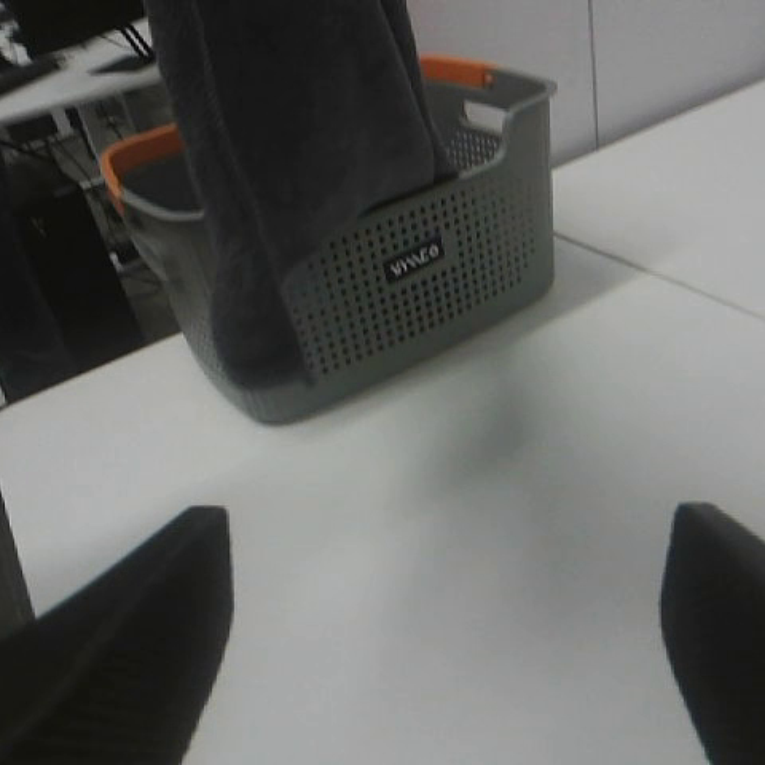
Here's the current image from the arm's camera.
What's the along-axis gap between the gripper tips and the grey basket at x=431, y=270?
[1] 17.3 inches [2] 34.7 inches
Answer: [1]
